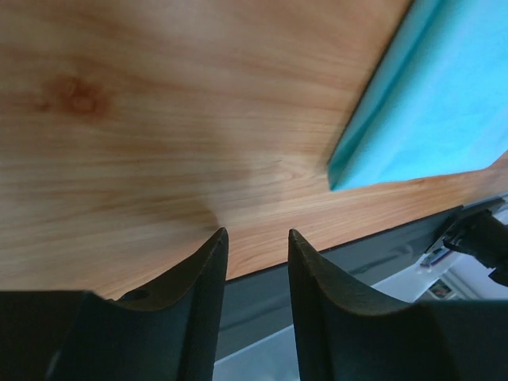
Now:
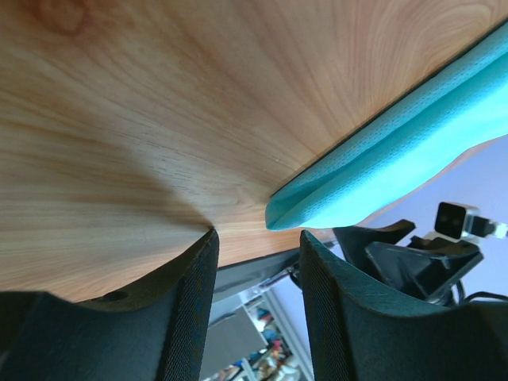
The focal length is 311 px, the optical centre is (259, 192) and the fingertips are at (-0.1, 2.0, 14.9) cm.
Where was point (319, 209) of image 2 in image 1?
[366, 158]
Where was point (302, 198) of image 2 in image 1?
[351, 153]
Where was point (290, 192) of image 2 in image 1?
[341, 153]
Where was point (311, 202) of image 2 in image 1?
[358, 154]
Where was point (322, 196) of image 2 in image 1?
[364, 145]
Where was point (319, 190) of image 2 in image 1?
[362, 141]
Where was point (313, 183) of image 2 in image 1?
[356, 137]
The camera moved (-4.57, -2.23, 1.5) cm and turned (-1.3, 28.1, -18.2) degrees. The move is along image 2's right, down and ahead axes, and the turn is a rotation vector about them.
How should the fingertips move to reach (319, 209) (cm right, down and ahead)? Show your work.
In image 1: (366, 158)
Lens distortion: small
Without the rotation = (366, 158) rotated by (1.3, -28.1, 18.2) degrees = (218, 162)
Parallax in x = 218 − 319 = -101 px
Pixels from centre = 218 − 259 = -41 px
Depth = (focal length × move right − pixels from centre × move ahead) / parallax = (311 × (-4.57) − (-41) × 1.5) / (-101) = (-1421.27 − (-61.5)) / (-101) = -1359.77 / (-101) = 13.5 cm
Right of the camera = (x − centre x) × depth / focal length = (319 − 259) × 13.5 / 311 = 2.6 cm
Down from the camera = (y − centre y) × depth / focal length = (209 − 192) × 13.5 / 311 = 0.7 cm
From the fingertips = (right, down, depth) − fingertips = (2.6, 0.7, 13.5) − (-0.1, 2.0, 14.9) = (2.7, -1.3, -1.4) cm
Between the fingers? no
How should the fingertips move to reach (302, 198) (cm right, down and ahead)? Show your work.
In image 1: (351, 153)
Lens distortion: small
Without the rotation = (351, 153) rotated by (1.3, -28.1, 18.2) degrees = (206, 153)
Parallax in x = 206 − 302 = -96 px
Pixels from centre = 206 − 259 = -53 px
Depth = (focal length × move right − pixels from centre × move ahead) / parallax = (311 × (-4.57) − (-53) × 1.5) / (-96) = (-1421.27 − (-79.5)) / (-96) = -1341.77 / (-96) = 14.0 cm
Right of the camera = (x − centre x) × depth / focal length = (302 − 259) × 14.0 / 311 = 1.9 cm
Down from the camera = (y − centre y) × depth / focal length = (198 − 192) × 14.0 / 311 = 0.3 cm
From the fingertips = (right, down, depth) − fingertips = (1.9, 0.3, 14.0) − (-0.1, 2.0, 14.9) = (2.0, -1.7, -0.9) cm
Between the fingers? no
